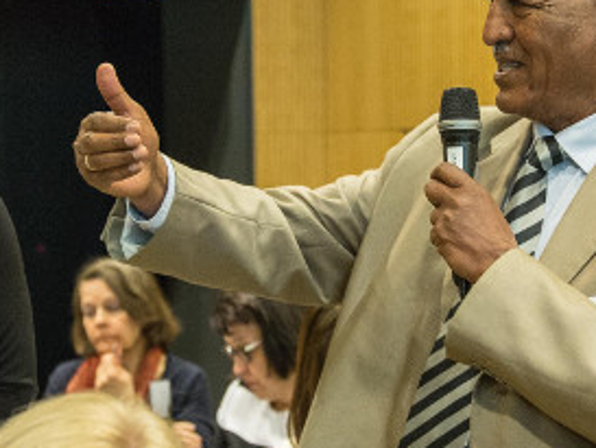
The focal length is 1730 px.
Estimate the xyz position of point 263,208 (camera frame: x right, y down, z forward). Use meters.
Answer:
(-0.05, -0.02, 2.37)

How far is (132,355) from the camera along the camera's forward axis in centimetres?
572

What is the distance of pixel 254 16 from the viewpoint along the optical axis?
372 inches

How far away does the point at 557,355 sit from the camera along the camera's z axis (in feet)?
6.72

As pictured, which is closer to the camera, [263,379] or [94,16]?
[263,379]

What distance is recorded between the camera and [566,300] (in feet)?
6.78

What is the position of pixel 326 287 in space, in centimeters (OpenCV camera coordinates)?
(4, 9, 247)

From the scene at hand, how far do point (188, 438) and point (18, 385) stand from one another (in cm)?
296

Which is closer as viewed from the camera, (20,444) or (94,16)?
(20,444)

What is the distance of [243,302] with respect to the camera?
15.9ft

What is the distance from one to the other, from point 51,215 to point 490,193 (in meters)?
7.61

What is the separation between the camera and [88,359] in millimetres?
5783

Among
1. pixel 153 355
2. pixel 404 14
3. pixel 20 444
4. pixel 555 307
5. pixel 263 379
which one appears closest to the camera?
pixel 20 444

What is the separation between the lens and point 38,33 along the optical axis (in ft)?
31.3

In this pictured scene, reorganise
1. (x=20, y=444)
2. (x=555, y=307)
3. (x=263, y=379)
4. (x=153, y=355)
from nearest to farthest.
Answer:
(x=20, y=444), (x=555, y=307), (x=263, y=379), (x=153, y=355)

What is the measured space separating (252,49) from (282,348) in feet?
15.7

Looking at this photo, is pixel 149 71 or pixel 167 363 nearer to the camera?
pixel 167 363

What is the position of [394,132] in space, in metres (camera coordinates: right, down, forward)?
(0.50, -0.48, 9.12)

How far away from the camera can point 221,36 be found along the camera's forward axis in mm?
9569

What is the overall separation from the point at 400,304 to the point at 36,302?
772cm

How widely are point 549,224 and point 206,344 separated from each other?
7246mm

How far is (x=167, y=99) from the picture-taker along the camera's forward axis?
9.72 meters

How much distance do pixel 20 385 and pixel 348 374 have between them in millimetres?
523
